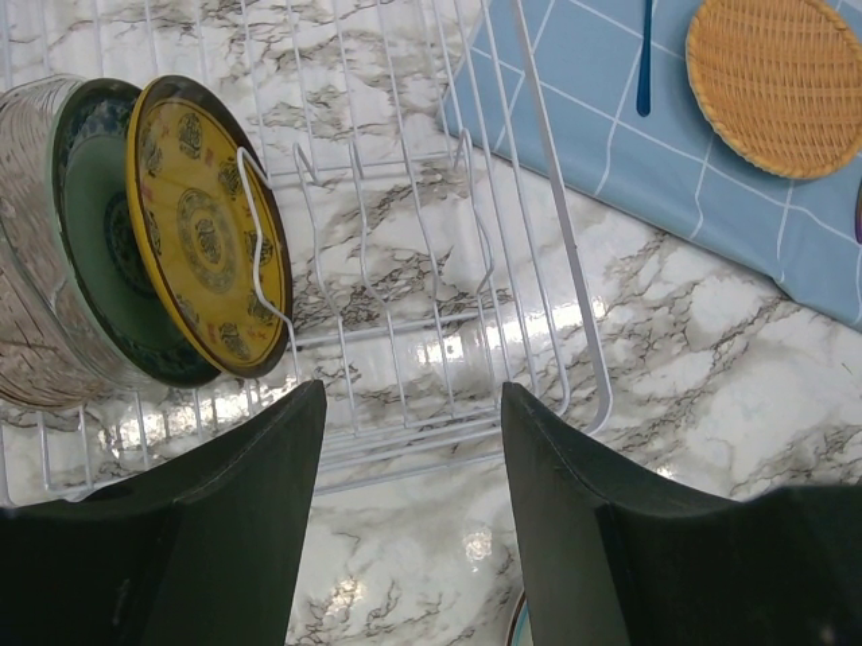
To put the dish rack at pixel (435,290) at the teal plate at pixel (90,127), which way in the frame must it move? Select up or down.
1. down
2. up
2. up
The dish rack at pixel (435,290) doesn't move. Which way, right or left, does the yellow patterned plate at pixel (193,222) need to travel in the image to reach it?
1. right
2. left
1. right
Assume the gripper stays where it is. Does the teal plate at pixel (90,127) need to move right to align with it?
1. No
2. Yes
2. Yes
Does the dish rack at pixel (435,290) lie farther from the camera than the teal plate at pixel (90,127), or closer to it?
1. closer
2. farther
2. farther
